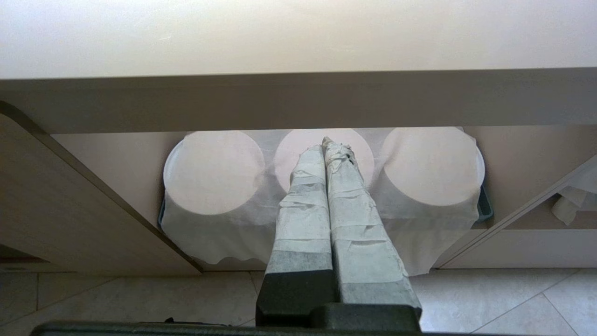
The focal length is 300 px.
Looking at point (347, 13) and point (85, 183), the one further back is point (85, 183).
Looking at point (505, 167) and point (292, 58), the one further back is point (505, 167).
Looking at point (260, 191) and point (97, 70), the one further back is point (260, 191).
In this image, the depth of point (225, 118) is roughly 36.1 centimeters.
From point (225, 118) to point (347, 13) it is 18.9 centimeters.
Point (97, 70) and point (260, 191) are 45.0 centimeters apart.
